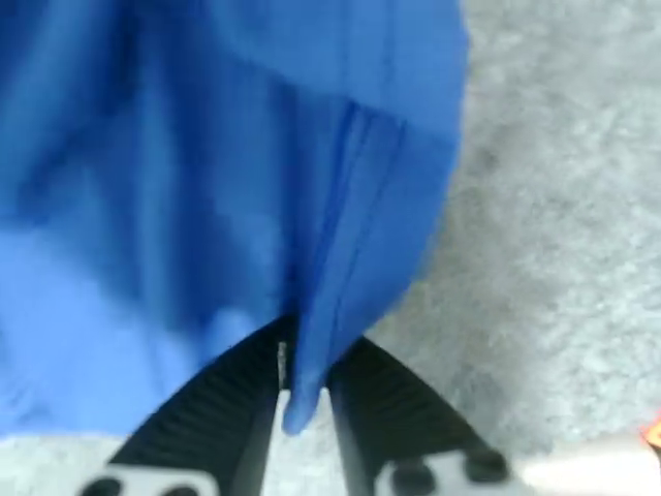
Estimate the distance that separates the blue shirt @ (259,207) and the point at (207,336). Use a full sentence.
Measured in 3D, the distance from the blue shirt @ (259,207) to the point at (207,336) is 1.6 inches.
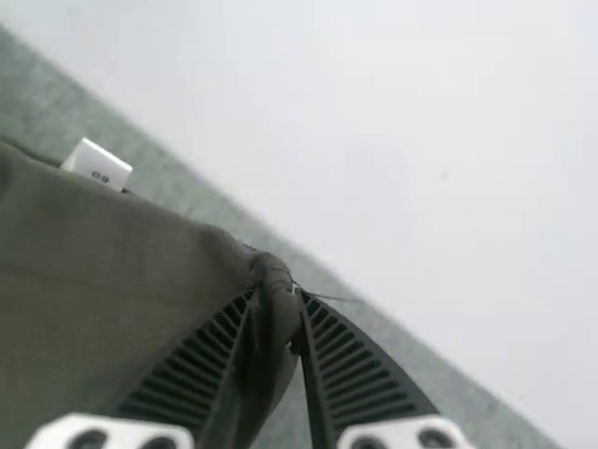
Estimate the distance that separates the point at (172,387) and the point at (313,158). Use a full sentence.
Measured in 3D, the distance from the point at (172,387) to the point at (313,158) is 10.6 inches.
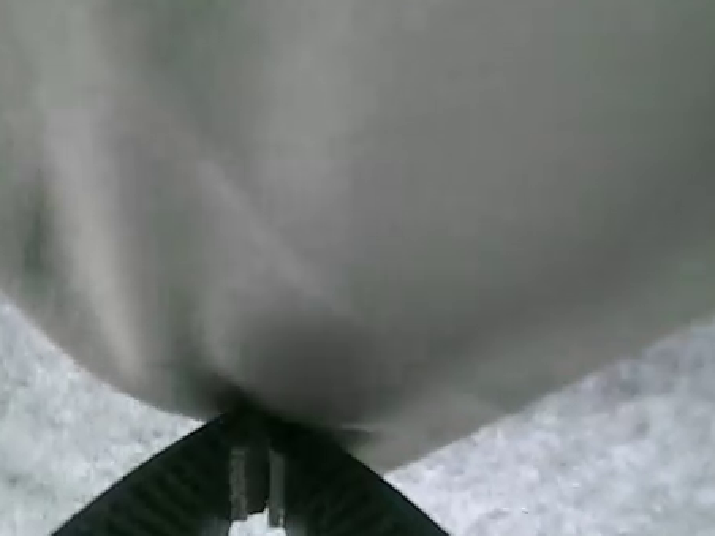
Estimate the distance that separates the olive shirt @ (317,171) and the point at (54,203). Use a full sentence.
Measured in 3D, the distance from the olive shirt @ (317,171) to the point at (54,203) is 1.6 inches.
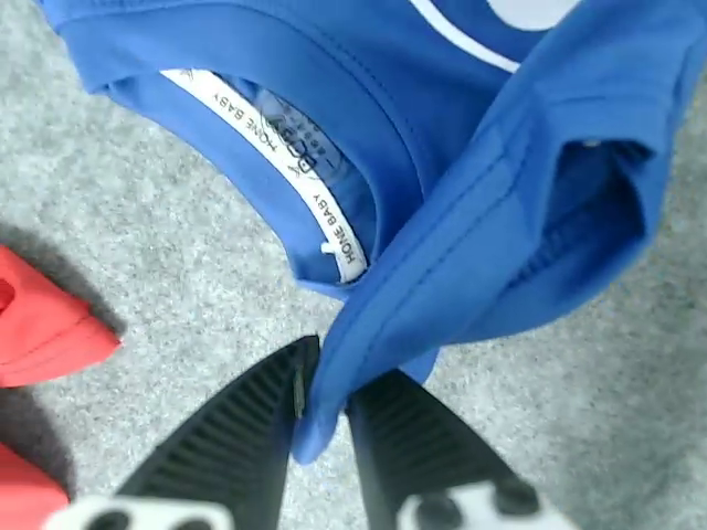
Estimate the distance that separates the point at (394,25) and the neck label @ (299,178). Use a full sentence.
Measured in 3D, the distance from the point at (394,25) to the neck label @ (299,178) is 2.1 inches.
